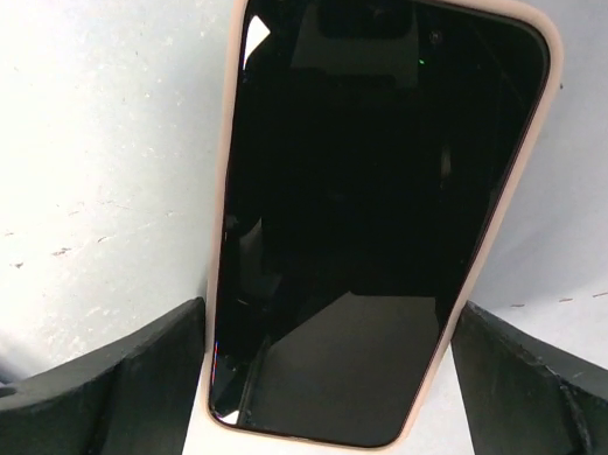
Along the gripper's axis, how far is the cream phone case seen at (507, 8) ahead of the jaws?
Looks like 1.1 in.

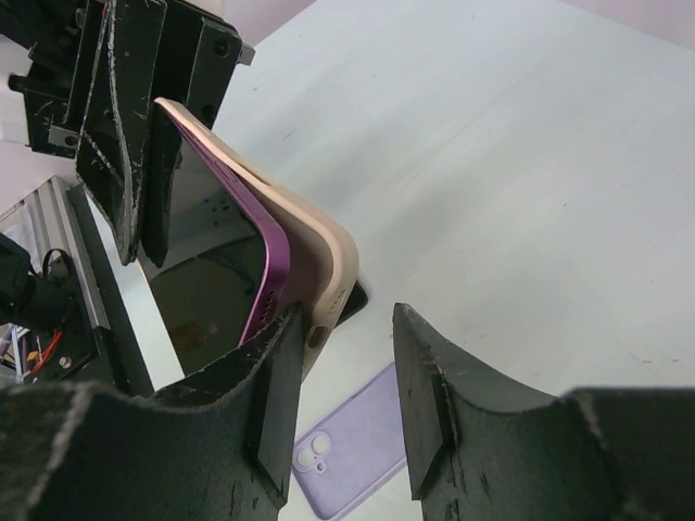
Along the gripper's axis, how far is the lilac case seen at (353, 450) ahead of the jaws?
Looks like 1.0 in.

